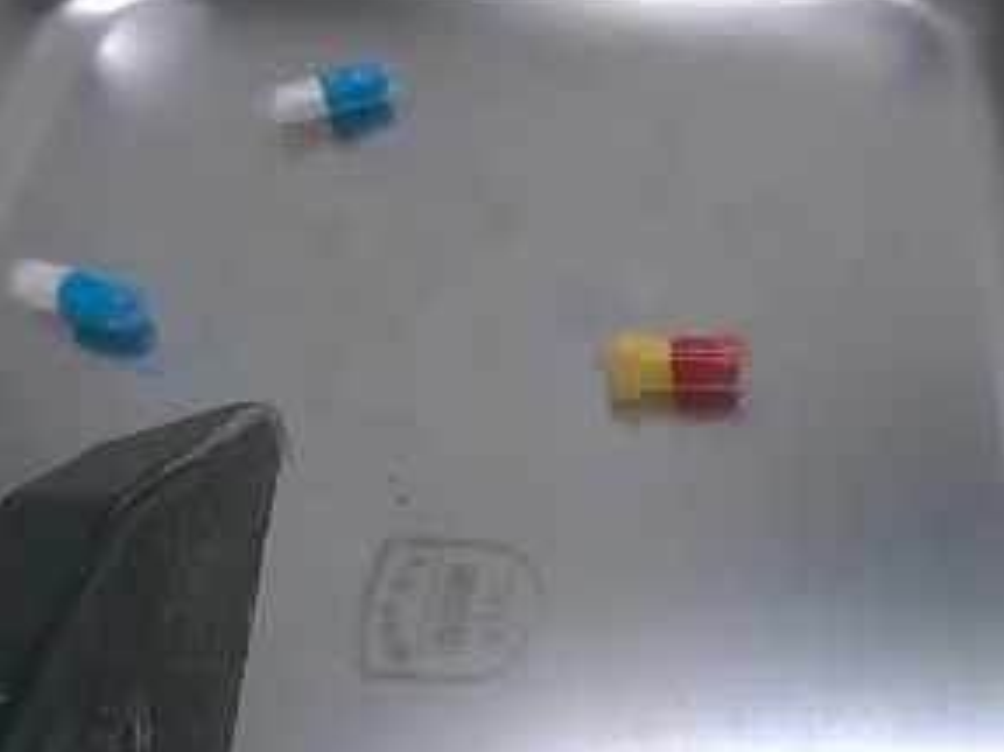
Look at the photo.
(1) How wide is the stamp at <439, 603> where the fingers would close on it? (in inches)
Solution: 0.8
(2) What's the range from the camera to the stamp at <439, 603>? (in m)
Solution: 0.172
